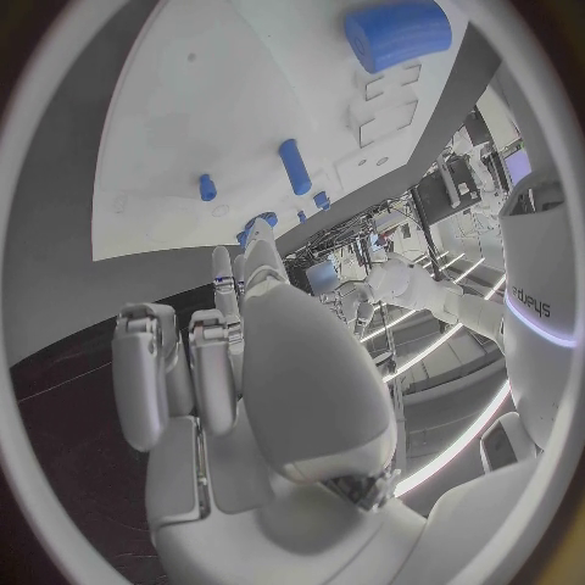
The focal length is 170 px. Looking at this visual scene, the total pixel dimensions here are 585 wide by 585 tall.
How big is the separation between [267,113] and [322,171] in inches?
5.12

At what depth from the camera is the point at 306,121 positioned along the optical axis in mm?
115

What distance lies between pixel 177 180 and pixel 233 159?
5.0 cm

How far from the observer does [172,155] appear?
8.3cm

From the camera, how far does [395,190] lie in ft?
1.60

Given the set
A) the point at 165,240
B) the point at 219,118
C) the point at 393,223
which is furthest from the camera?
the point at 393,223

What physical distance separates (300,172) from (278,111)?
0.04m

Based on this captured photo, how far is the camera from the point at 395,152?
0.21 meters

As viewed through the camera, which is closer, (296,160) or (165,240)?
(296,160)

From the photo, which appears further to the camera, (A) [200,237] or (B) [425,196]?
(B) [425,196]

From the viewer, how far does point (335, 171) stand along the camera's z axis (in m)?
0.21

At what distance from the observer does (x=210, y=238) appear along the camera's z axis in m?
0.24

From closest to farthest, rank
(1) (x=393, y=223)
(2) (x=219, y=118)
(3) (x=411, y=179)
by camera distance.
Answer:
1. (2) (x=219, y=118)
2. (3) (x=411, y=179)
3. (1) (x=393, y=223)

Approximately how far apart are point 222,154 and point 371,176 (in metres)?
0.29

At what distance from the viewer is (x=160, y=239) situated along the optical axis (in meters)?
0.17

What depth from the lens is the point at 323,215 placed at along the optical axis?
450 millimetres

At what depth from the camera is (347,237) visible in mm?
782

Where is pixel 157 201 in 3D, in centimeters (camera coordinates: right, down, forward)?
(-11.5, -6.5, 11.0)

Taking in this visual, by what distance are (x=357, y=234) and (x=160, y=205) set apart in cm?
81.3

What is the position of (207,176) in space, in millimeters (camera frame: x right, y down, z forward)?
(-65, -77, 113)

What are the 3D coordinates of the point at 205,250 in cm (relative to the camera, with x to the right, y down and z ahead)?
(-15.2, -6.3, 27.9)

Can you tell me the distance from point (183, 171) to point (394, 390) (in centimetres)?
349.1

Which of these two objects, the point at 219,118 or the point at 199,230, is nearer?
the point at 219,118
